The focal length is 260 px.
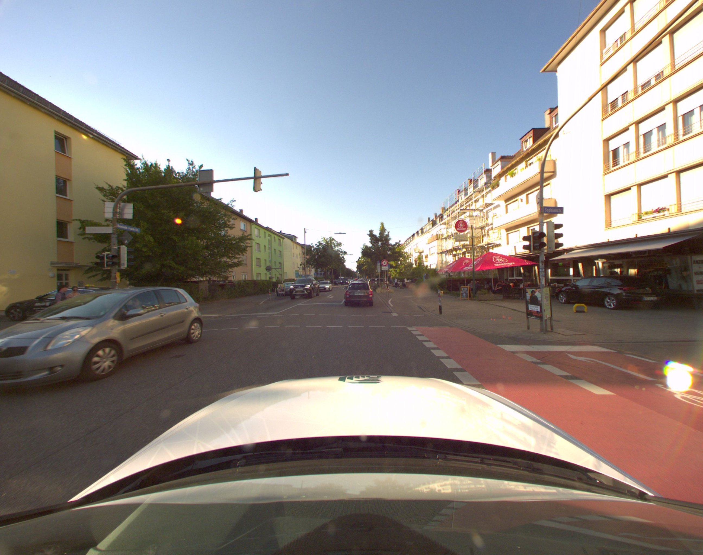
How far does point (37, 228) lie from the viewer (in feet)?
50.4

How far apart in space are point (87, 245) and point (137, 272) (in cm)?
421

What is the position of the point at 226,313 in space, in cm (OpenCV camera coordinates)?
(-681, 195, 1384)

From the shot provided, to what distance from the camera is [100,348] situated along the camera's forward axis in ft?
14.4

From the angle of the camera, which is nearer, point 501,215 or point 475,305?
point 475,305

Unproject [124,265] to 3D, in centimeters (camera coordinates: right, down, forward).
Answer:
(-906, -40, 1029)

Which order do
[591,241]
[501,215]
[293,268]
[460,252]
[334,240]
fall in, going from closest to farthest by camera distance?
[591,241] → [501,215] → [460,252] → [334,240] → [293,268]

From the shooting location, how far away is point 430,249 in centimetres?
4771

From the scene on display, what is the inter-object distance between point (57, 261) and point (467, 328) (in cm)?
2371

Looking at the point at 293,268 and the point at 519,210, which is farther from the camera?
the point at 293,268

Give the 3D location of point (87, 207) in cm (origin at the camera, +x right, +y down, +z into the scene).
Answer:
(-1870, -470, 1829)

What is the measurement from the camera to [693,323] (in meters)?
7.91

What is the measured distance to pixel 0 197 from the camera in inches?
544

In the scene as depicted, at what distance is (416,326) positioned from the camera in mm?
8496

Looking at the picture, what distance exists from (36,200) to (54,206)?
0.87m

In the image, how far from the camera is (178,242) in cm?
1621

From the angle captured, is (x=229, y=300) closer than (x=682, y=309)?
No

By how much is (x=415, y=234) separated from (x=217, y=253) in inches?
2229

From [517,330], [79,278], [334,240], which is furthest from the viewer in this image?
[334,240]

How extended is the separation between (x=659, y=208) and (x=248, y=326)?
17089 millimetres

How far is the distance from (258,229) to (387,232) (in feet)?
101

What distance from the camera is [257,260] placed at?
4865 centimetres

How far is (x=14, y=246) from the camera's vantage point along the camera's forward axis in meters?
14.3
